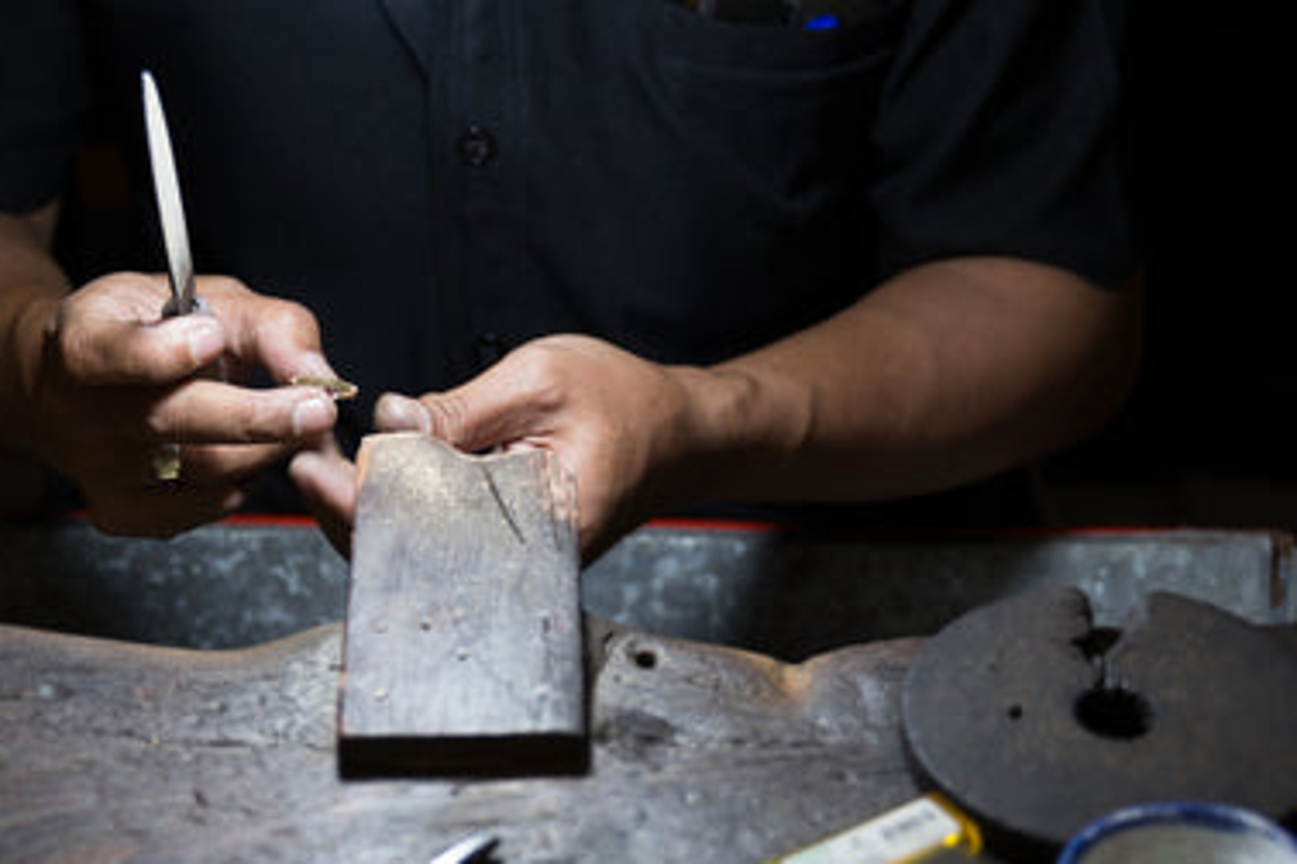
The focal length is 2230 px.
In reality, the wooden block at (462,614) is 7 centimeters wide.
